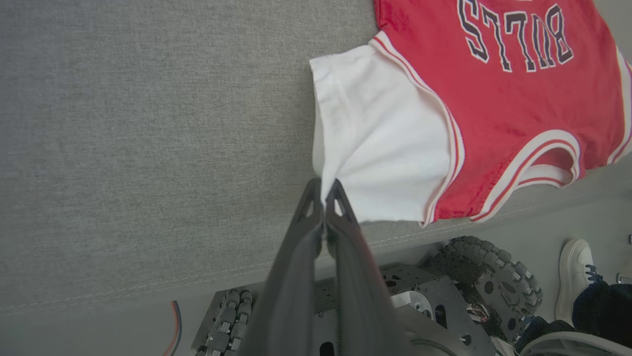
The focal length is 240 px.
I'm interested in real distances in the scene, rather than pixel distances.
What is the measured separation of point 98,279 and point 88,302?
0.018 meters

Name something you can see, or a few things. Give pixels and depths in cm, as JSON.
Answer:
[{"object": "garment", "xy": [493, 99], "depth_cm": 21.7}]

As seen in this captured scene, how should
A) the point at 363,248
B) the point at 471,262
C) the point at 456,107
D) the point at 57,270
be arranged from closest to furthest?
1. the point at 363,248
2. the point at 57,270
3. the point at 456,107
4. the point at 471,262

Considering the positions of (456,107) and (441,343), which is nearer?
(456,107)

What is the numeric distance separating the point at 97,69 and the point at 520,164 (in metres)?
0.345

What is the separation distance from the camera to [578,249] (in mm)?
741

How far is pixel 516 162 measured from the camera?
0.225m

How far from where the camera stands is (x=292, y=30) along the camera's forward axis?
0.170m

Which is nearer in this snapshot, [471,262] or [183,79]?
[183,79]

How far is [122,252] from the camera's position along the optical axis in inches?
5.89

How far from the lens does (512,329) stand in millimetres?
457

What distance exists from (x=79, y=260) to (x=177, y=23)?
0.528ft

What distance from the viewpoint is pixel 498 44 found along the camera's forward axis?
0.221m

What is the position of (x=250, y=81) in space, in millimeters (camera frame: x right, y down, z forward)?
(-43, -60, 163)

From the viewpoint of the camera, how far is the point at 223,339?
310mm

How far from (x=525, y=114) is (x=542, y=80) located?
0.049 m

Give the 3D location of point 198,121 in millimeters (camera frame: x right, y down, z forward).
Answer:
(-75, -31, 155)

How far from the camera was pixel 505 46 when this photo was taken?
0.734 feet
